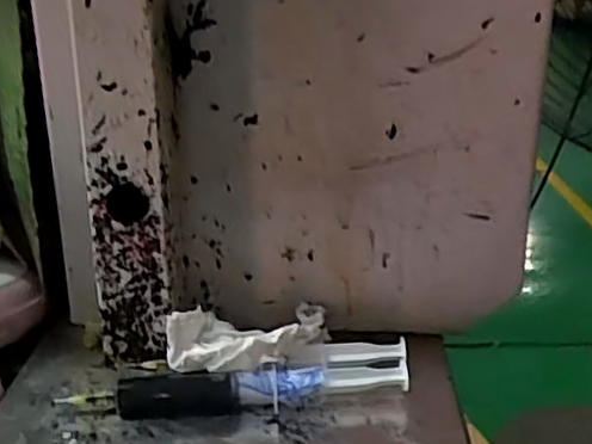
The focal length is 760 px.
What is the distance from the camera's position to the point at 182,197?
43.4 cm

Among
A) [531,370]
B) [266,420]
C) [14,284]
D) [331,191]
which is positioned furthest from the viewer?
[531,370]

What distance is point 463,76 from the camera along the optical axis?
1.310 ft

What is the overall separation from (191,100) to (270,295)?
0.125 meters

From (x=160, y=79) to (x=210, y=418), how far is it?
0.170 meters

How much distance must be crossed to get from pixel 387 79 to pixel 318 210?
8.3cm

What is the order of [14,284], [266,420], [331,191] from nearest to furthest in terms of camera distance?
[266,420] < [331,191] < [14,284]

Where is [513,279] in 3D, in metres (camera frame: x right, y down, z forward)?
(0.126, 0.033, 0.439)

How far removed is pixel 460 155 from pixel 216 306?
0.168m

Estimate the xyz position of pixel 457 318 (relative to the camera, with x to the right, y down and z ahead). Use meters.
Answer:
(0.096, 0.057, 0.454)

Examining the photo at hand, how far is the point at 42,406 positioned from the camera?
1.273 feet

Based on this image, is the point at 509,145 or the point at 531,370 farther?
the point at 531,370

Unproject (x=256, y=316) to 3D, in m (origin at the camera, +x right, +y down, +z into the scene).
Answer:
(-0.024, 0.057, 0.459)

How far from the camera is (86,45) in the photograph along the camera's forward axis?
36.0 cm

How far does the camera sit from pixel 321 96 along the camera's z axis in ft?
1.339

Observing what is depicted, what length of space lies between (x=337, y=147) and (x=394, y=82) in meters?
0.046

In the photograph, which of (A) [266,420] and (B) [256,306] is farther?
(B) [256,306]

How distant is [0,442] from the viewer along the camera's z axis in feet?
1.189

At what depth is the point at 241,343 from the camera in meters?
0.392

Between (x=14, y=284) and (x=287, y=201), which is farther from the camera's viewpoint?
(x=14, y=284)

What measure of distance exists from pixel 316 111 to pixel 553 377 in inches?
73.90

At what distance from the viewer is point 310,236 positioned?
0.439 m

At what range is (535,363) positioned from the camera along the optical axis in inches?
81.04
